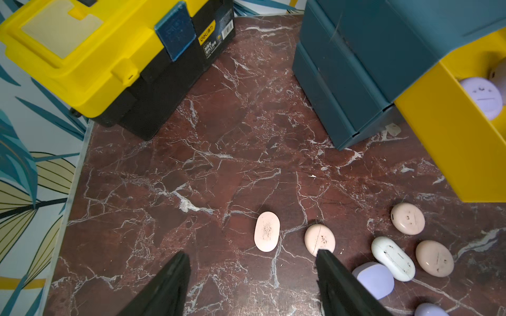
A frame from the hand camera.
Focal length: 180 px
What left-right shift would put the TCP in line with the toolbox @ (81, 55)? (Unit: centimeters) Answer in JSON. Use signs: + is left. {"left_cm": 20.7}
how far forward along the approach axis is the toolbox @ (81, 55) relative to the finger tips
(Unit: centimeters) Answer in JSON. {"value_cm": 18.1}
